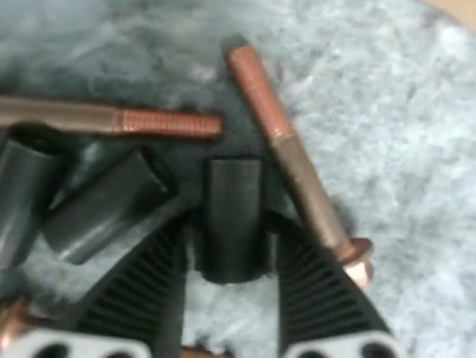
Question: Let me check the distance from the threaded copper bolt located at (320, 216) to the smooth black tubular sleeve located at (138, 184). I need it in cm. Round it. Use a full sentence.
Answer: Taking depth into account, the threaded copper bolt located at (320, 216) and the smooth black tubular sleeve located at (138, 184) are 5 centimetres apart.

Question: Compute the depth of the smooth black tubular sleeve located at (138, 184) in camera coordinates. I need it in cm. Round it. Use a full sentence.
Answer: From the lens, the smooth black tubular sleeve located at (138, 184) is about 10 centimetres away.

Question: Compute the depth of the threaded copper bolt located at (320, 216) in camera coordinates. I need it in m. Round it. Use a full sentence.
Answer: Looking through the camera, the threaded copper bolt located at (320, 216) is about 0.11 metres away.

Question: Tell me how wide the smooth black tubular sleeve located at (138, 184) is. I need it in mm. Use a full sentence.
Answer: To grasp the smooth black tubular sleeve located at (138, 184), the gripper must open about 16 millimetres.

